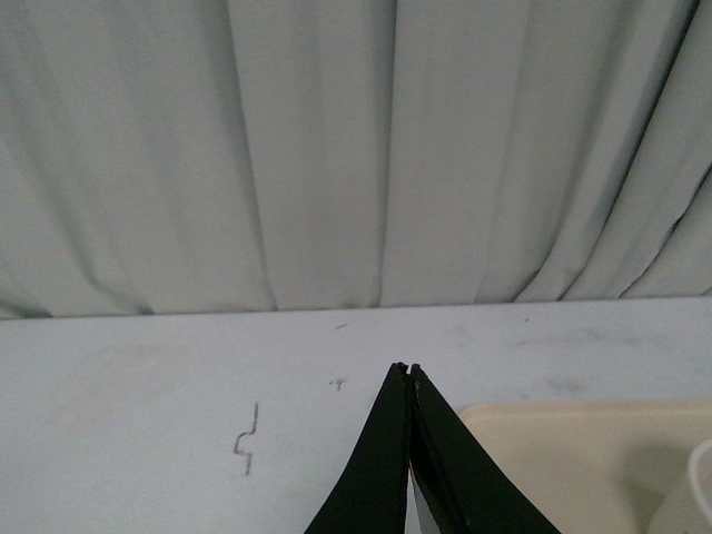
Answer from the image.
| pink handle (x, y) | Not in frame. |
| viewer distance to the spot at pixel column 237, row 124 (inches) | 14.3 |
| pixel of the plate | column 580, row 445 |
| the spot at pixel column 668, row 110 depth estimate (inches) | 14.1 |
